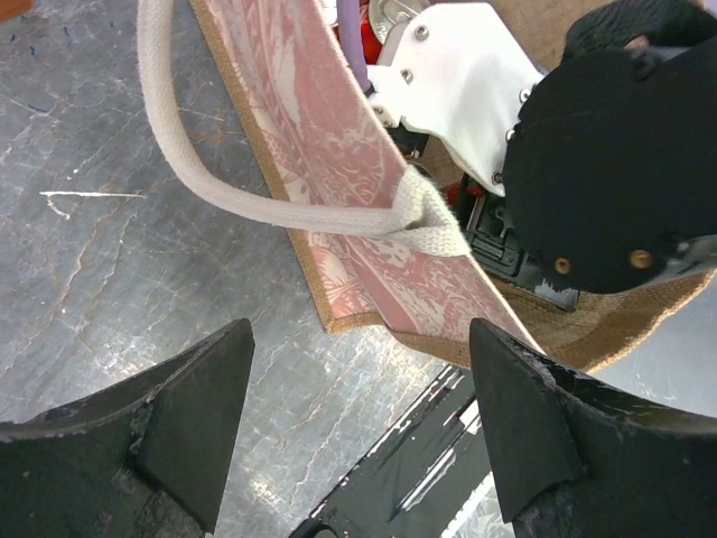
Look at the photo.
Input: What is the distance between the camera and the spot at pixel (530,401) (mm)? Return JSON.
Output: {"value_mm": 94}
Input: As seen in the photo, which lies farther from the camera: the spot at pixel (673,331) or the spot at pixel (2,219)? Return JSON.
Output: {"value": "spot at pixel (673,331)"}
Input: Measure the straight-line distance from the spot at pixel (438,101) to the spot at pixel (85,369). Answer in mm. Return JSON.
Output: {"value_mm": 311}
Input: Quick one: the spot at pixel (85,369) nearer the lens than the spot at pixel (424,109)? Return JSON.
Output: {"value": false}
